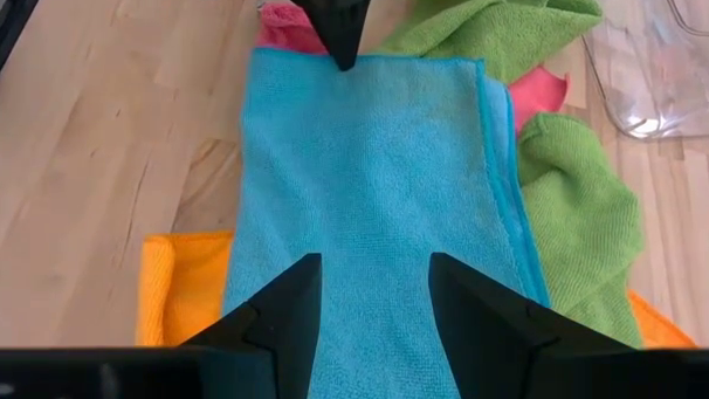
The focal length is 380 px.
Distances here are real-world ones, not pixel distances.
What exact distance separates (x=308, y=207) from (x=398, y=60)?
13.2 cm

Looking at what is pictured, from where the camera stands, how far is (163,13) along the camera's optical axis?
305 mm

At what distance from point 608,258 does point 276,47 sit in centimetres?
28.1

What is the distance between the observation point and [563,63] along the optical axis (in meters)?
0.361

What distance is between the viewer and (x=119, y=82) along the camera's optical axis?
0.280 metres

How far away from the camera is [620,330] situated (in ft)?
0.785

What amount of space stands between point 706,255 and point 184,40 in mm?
469

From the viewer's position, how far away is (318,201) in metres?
0.252

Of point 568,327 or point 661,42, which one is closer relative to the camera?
point 568,327

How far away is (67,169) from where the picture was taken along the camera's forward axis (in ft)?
0.834

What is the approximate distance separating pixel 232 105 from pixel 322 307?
0.554 ft

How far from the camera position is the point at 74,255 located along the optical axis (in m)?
0.239

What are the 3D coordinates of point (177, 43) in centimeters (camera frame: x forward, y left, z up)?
(29.9, 14.1, 12.4)

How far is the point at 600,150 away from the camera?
288mm

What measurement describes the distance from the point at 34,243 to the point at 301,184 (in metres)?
0.175

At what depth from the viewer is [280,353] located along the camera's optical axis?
6.0 centimetres

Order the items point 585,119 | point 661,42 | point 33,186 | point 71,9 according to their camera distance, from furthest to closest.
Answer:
point 661,42, point 585,119, point 71,9, point 33,186

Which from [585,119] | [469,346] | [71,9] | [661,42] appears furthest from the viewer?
[661,42]

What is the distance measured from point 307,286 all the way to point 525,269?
0.177 meters

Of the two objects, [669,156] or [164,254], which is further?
[669,156]

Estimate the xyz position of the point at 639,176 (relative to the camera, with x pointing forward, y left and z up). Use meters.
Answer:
(0.340, -0.253, 0.021)

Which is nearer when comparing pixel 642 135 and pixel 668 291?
pixel 668 291

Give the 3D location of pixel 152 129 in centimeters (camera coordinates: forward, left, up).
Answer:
(27.4, 14.8, 5.1)
